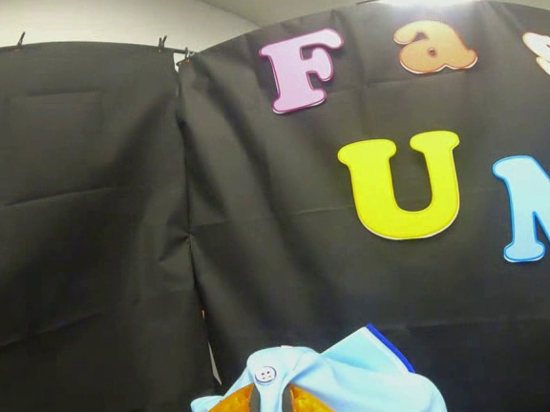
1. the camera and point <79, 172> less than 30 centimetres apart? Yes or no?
No.
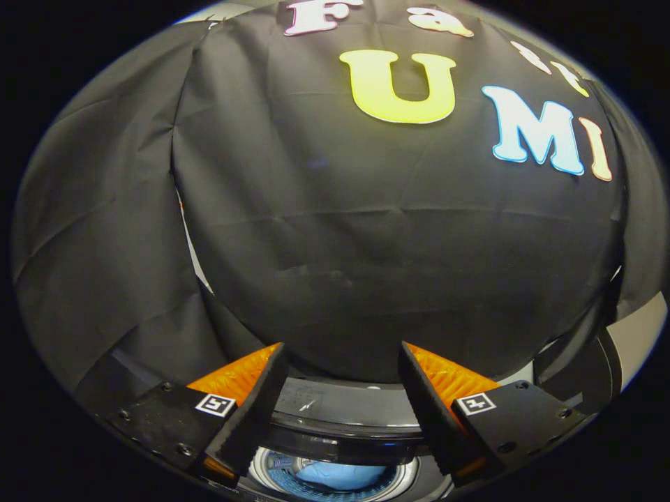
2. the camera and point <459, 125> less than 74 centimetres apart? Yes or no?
Yes.
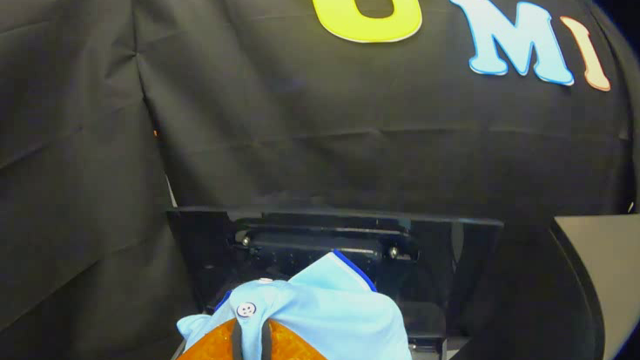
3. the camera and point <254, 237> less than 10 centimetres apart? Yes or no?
No.
